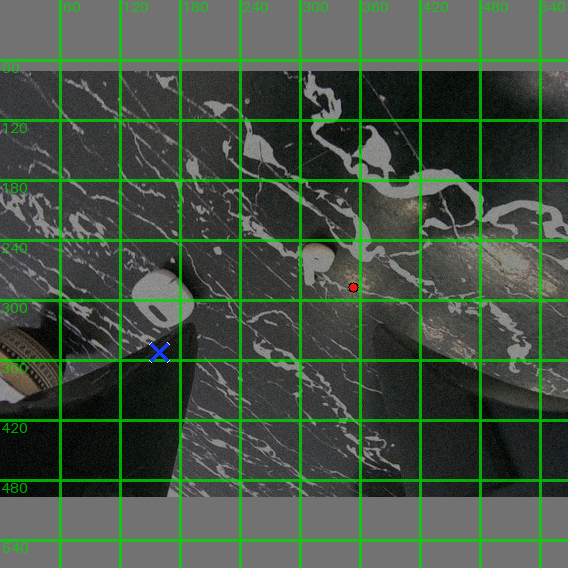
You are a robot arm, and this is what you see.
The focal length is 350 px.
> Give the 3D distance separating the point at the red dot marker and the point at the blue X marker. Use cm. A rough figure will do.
13 cm.
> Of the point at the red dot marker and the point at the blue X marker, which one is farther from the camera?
The point at the red dot marker.
